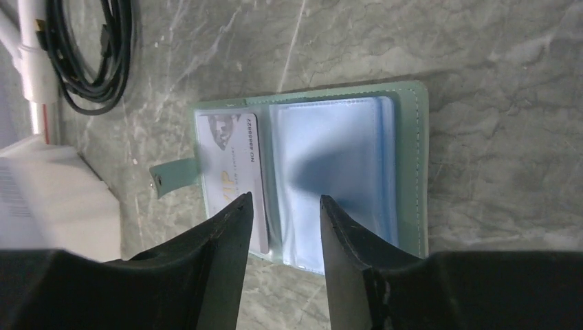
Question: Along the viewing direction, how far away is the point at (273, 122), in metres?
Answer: roughly 0.16 metres

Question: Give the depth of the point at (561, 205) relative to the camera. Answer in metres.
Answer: roughly 0.10 metres

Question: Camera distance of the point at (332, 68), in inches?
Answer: roughly 6 inches

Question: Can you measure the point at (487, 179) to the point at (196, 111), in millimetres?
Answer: roughly 170 millimetres

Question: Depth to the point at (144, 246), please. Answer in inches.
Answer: roughly 13 inches

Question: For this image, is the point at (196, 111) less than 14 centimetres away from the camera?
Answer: nope

